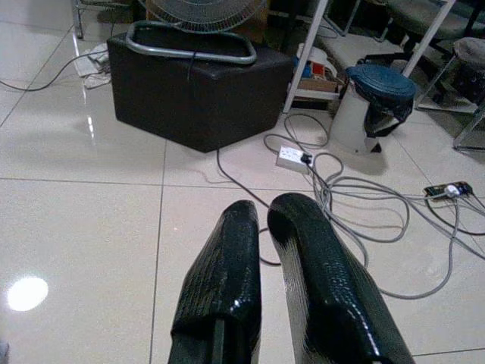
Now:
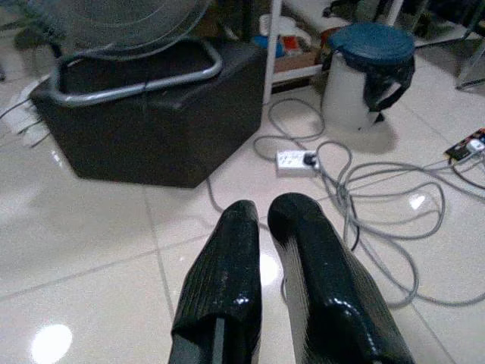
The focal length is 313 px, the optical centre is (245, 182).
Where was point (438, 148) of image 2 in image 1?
[419, 184]
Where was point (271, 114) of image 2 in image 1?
[286, 121]
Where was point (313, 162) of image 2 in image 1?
[308, 161]
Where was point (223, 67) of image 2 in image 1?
[257, 60]
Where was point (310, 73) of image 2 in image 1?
[328, 98]
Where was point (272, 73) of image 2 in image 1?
[296, 87]
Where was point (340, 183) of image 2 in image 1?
[326, 183]
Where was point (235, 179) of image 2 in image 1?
[240, 156]
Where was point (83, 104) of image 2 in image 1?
[145, 52]
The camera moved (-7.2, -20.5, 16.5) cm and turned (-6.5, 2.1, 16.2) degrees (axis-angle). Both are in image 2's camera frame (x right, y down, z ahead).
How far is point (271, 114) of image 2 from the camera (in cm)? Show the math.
In image 1: (286, 121)
Lens distortion: small
With the camera's turn undone = (286, 121) rotated by (6.5, -2.1, -16.2) degrees = (251, 76)
Disparity in y = 76 − 114 = -38 px
Pixels from centre = 76 − 182 = -106 px
Depth = (focal length × move down − pixels from centre × move ahead) / disparity = (313 × (-20.5) − (-106) × 16.5) / (-38) = (-6416.5 − (-1749)) / (-38) = -4667.5 / (-38) = 122.8 cm
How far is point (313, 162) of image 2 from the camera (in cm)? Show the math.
In image 1: (308, 161)
Lens distortion: small
With the camera's turn undone = (308, 161) rotated by (6.5, -2.1, -16.2) degrees = (284, 110)
Disparity in y = 110 − 162 = -52 px
Pixels from centre = 110 − 182 = -72 px
Depth = (focal length × move down − pixels from centre × move ahead) / disparity = (313 × (-20.5) − (-72) × 16.5) / (-52) = (-6416.5 − (-1188)) / (-52) = -5228.5 / (-52) = 100.5 cm
